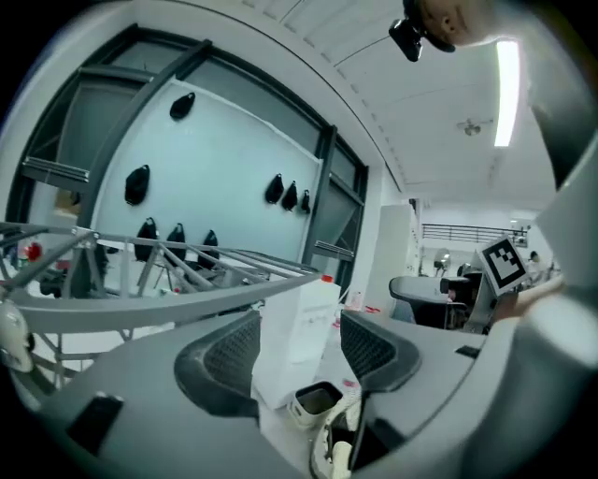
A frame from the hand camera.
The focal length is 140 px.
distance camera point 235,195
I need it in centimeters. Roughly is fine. About 94 centimeters.
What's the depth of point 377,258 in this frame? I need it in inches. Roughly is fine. Roughly 66 inches.
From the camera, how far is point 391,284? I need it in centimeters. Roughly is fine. 17 centimeters or so.
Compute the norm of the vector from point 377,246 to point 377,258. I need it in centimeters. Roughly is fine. I'd say 16 centimeters.
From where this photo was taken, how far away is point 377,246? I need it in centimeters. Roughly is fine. It's about 170 centimeters away.
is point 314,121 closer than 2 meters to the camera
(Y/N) Y
